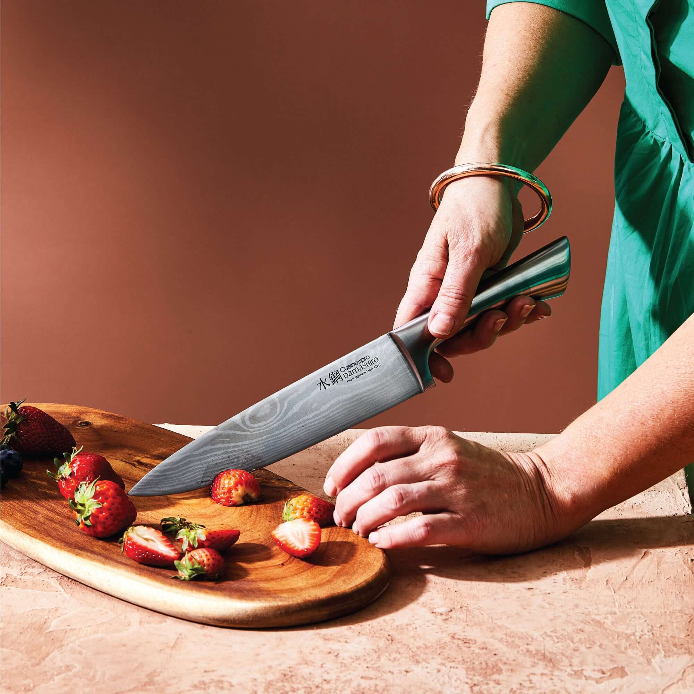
> What's the overall length of the knife handle at (488, 297)? A rough figure will do.
It comes to about 5 inches.
> Please, the length of the chef's knife at (344, 385)? A rough figure will do.
I make the chef's knife at (344, 385) about 13 inches.
> I'd like the distance from the camera to the strawberry slice at (148, 546). A rough figure will do.
I'd estimate 23 inches.
